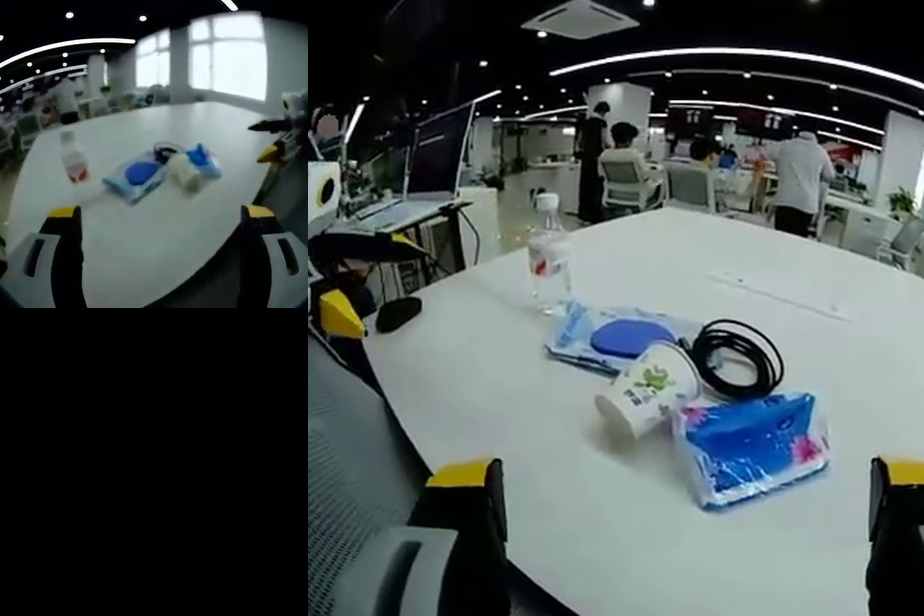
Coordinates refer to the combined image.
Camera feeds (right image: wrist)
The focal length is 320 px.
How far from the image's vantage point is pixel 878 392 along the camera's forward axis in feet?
0.985

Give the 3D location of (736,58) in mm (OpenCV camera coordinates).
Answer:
(1690, -4207, 3841)

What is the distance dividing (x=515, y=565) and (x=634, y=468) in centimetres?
13.5

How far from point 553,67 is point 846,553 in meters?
6.691

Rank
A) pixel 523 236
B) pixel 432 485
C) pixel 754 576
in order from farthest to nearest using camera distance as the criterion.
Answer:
1. pixel 523 236
2. pixel 754 576
3. pixel 432 485

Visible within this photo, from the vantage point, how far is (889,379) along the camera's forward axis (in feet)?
1.041

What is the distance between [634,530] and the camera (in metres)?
0.198

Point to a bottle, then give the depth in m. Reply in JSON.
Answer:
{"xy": [548, 258], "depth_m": 0.448}

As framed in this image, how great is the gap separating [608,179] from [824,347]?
3044mm

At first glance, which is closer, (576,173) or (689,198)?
(689,198)

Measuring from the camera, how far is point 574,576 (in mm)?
165

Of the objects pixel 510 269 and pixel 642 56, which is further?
pixel 642 56

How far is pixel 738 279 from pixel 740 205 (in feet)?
6.708

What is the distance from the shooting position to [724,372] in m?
0.363

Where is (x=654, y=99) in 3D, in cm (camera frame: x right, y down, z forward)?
(55.8, -428.0, 554.2)

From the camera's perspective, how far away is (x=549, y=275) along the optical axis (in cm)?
46.0

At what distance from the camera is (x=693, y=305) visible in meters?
0.515

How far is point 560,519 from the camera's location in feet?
0.681
